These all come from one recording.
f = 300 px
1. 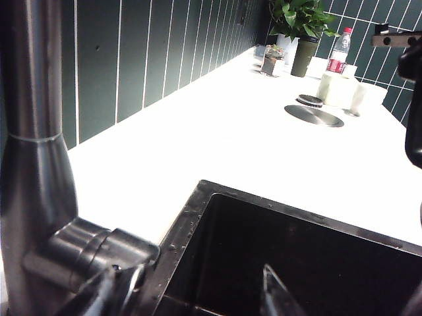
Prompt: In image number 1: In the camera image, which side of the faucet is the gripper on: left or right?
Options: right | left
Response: right

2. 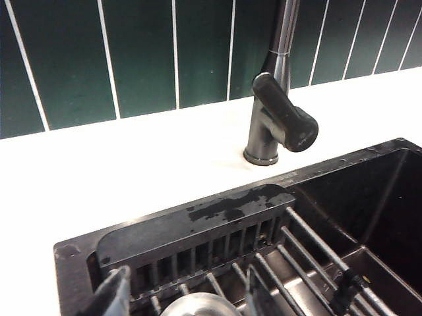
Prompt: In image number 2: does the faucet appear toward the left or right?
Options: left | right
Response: right

